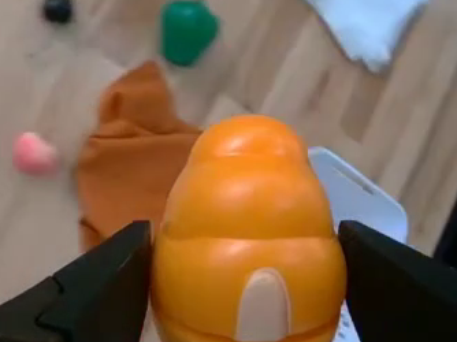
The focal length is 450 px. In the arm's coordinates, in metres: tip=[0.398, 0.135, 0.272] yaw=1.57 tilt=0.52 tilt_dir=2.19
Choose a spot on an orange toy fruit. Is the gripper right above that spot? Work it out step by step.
Orange toy fruit: at (246, 266)
Where the gripper would land: (253, 244)
Gap right in the image ≈ -0.014 m
Gap up in the image ≈ 0.001 m
Image right, in the arm's axes = (cos(yaw), sin(yaw)) = (cos(1.57), sin(1.57)) = (0.001, 1.000)
Image up, in the arm's axes = (-sin(yaw), cos(yaw)) = (-1.000, 0.001)
Move = gap right * image right + gap up * image up = -0.014 * (0.001, 1.000) + 0.001 * (-1.000, 0.001) = (-0.001, -0.014) m
New position = tip + move = (0.398, 0.135) + (-0.001, -0.014) = (0.397, 0.121) m
Length of the move = sqrt((-0.001)^2 + (-0.014)^2) = 0.014 m
Lined up (within 0.02 m)? 0.014 < 0.02, so yes
